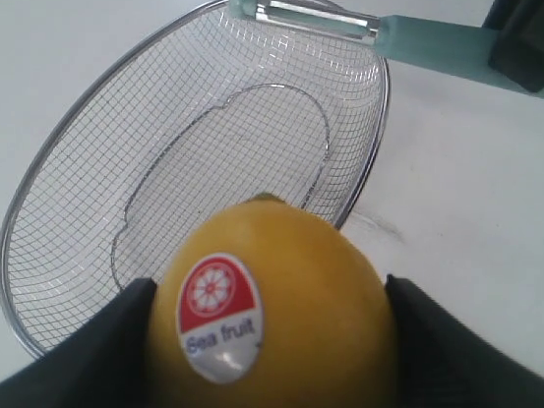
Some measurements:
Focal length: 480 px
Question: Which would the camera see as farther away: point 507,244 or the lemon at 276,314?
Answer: point 507,244

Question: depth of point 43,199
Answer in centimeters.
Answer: 34.2

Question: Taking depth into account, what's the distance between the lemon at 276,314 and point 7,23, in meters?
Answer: 0.545

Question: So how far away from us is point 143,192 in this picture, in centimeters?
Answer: 38.3

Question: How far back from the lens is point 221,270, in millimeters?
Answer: 99

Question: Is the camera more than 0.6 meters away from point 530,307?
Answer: Nope

